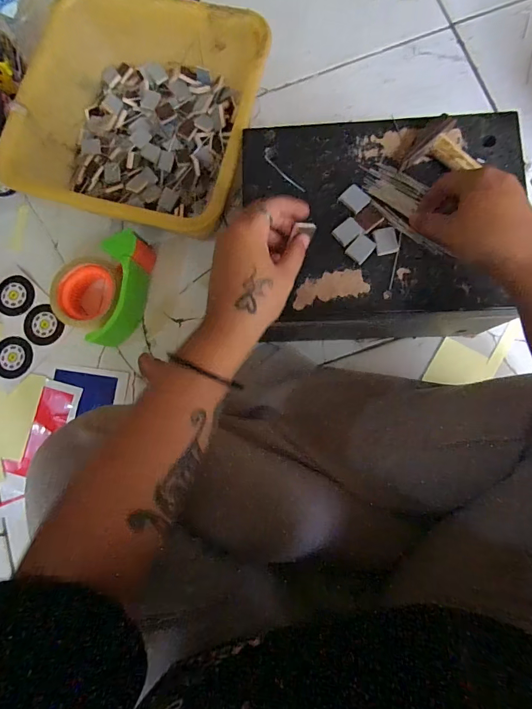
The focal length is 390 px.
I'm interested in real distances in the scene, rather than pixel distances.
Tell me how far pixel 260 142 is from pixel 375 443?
1.088 ft

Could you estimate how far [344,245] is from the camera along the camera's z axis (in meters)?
0.38

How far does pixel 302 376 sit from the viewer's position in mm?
455

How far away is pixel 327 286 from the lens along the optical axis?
37.5 cm

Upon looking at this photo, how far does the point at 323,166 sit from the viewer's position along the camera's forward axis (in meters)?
0.39

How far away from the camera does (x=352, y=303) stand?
0.37m

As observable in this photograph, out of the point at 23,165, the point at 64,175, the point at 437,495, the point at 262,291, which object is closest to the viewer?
the point at 262,291

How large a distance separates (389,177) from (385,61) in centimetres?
29.6

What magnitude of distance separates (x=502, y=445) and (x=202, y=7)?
565 mm

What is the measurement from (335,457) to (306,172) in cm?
29.0

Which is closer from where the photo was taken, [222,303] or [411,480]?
[222,303]

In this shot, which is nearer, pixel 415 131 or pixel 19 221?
pixel 415 131

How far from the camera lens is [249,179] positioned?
0.40m

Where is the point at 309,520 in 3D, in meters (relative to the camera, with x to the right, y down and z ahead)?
(0.042, 0.159, 0.375)

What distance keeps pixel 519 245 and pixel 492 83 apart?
1.410 feet

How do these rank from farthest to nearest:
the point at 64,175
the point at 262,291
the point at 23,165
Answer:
the point at 64,175 → the point at 23,165 → the point at 262,291

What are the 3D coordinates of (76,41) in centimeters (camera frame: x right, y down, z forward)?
(-23.4, -38.7, 46.9)

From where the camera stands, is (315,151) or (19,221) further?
(19,221)

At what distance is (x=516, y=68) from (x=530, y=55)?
0.096ft

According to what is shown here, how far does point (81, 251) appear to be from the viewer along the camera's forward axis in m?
0.56

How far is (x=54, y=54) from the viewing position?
45.3 centimetres

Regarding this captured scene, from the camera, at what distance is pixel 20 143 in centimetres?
44.2

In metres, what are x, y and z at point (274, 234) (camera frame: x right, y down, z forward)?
(0.008, -0.105, 0.336)
